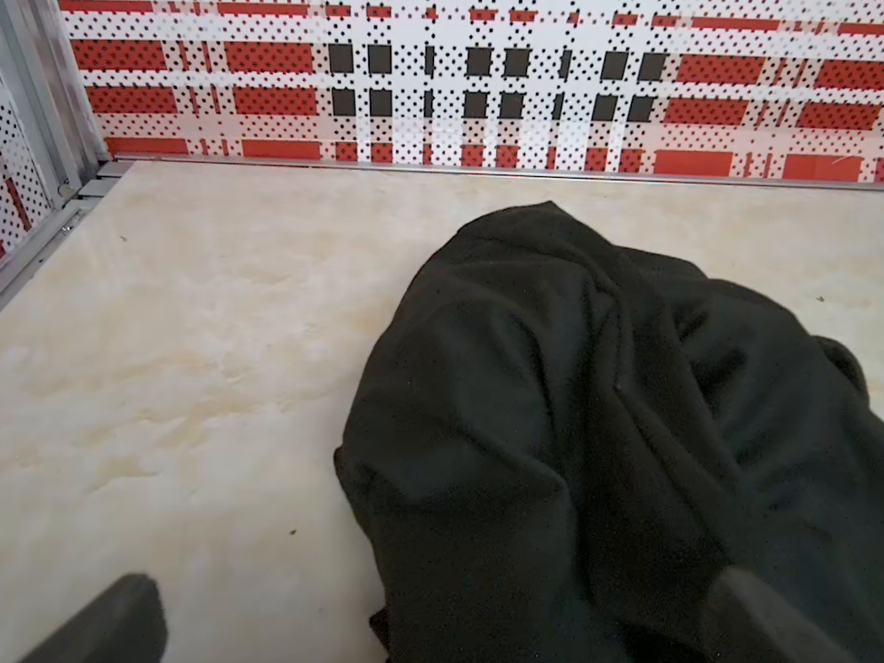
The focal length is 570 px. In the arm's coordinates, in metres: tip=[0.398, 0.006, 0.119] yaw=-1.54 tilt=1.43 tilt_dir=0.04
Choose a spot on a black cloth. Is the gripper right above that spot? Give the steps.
Black cloth: at (609, 433)
Spot straight below the gripper: below the picture
Offset right in the picture ~ 0.052 m
Offset up in the picture ~ 0.060 m
Picture right, in the arm's axes = (cos(yaw), sin(yaw)) = (cos(-1.54), sin(-1.54)) = (0.031, -1.000)
Picture up, in the arm's axes = (-sin(yaw), cos(yaw)) = (1.000, 0.031)
Move = offset right * picture right + offset up * picture up = 0.052 * (0.031, -1.000) + 0.060 * (1.000, 0.031) = (0.062, -0.050) m
Target = tip + move = (0.398, 0.006) + (0.062, -0.050) = (0.460, -0.044) m
Length of the move = sqrt(0.062**2 + (-0.050)**2) = 0.080 m
Lined up (within 0.02 m)? 0.080 >= 0.02, so no
